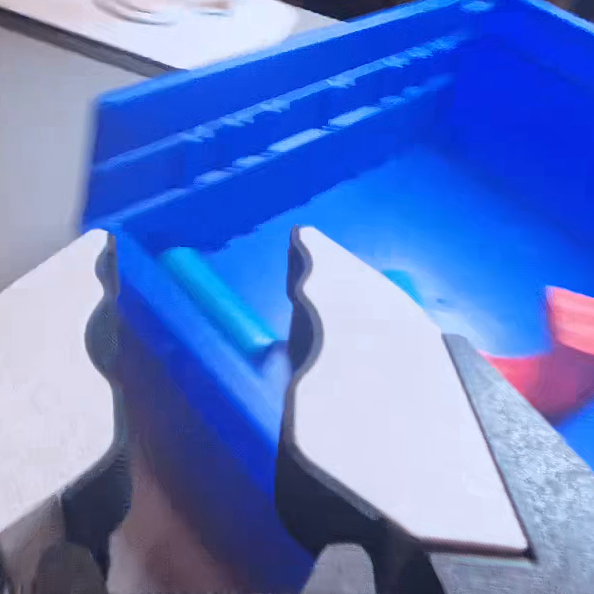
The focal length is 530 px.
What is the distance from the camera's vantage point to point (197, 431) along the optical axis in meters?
0.219

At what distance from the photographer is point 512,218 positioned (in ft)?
1.200

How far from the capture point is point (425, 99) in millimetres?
351

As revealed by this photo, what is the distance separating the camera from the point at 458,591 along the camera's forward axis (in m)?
0.063

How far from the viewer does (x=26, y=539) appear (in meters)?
0.061

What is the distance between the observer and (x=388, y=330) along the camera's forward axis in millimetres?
98

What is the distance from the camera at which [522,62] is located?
34.5 cm

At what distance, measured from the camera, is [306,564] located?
7.95 inches

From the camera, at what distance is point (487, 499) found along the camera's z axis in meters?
0.073

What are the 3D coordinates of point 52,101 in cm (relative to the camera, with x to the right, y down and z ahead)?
(-16.4, -13.0, 32.4)
